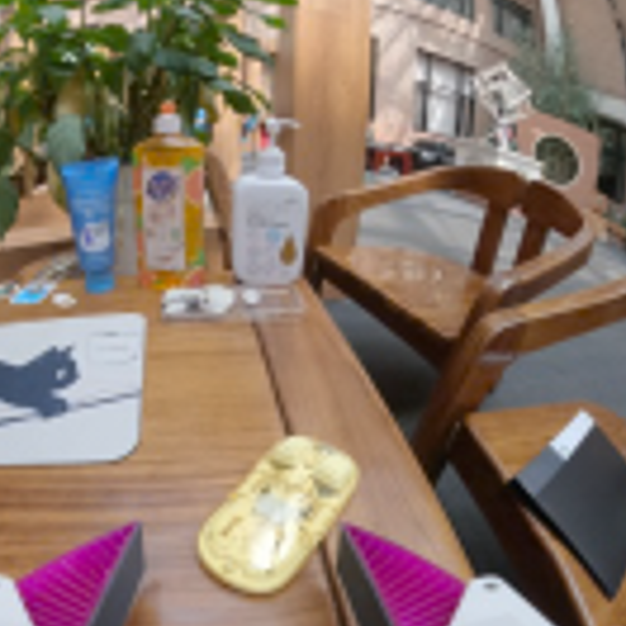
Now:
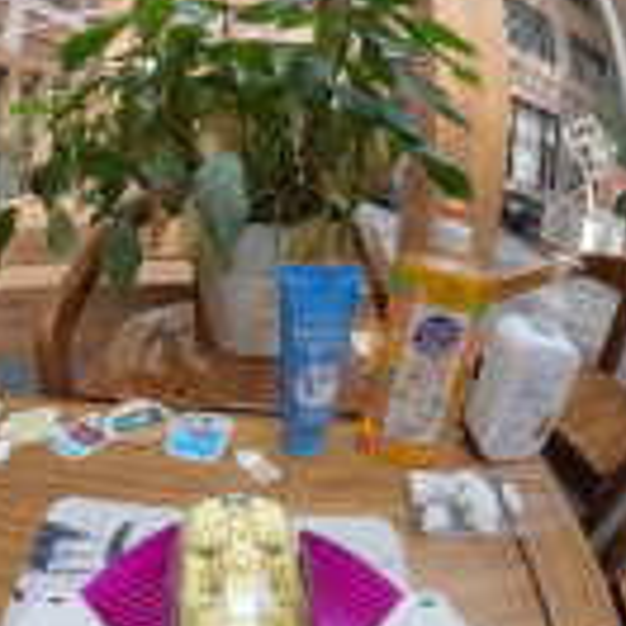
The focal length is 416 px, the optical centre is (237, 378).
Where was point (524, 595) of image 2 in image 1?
[247, 352]
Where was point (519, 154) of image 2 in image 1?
[433, 106]
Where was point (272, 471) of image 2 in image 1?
[72, 301]
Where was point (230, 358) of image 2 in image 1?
hidden
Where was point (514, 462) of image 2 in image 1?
[273, 286]
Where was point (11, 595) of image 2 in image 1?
out of view
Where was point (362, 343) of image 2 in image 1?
hidden
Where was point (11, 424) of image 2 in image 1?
out of view
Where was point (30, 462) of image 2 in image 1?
out of view
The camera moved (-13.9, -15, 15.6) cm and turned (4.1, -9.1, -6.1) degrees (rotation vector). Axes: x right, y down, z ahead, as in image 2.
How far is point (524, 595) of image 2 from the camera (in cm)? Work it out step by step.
Same point in image 1: (247, 352)
Lens distortion: too large to triangulate
Depth ≈ 21.3 cm
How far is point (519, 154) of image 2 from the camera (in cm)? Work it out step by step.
Same point in image 1: (433, 106)
Lens distortion: too large to triangulate
Depth ≈ 481.0 cm
